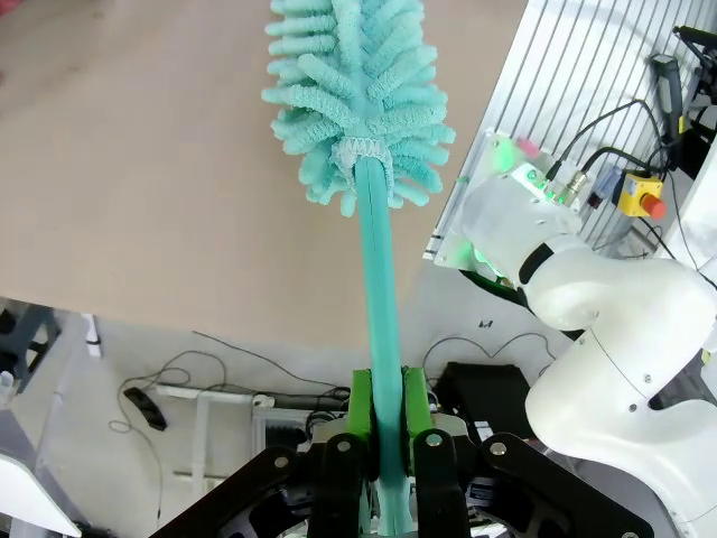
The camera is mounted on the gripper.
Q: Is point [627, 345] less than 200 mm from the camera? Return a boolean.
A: False
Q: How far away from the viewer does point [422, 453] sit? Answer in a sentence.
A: Point [422, 453] sits 95 mm from the camera.
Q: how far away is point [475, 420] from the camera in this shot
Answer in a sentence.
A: The distance between the lens and point [475, 420] is 1709 mm.
